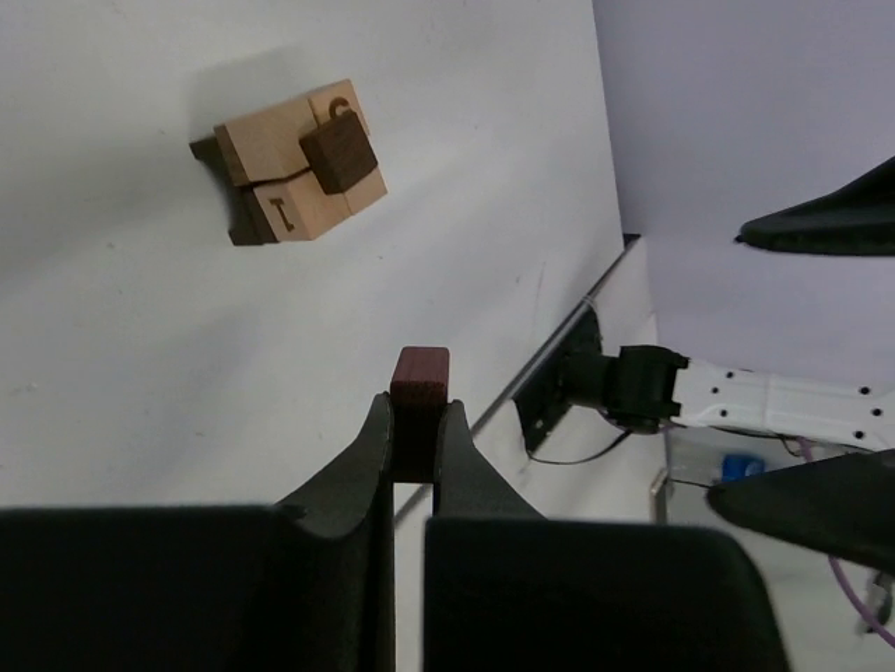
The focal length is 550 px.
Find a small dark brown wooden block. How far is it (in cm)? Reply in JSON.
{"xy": [340, 154], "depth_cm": 26.0}
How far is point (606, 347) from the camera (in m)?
0.742
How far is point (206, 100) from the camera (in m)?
0.295
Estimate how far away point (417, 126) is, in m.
0.424
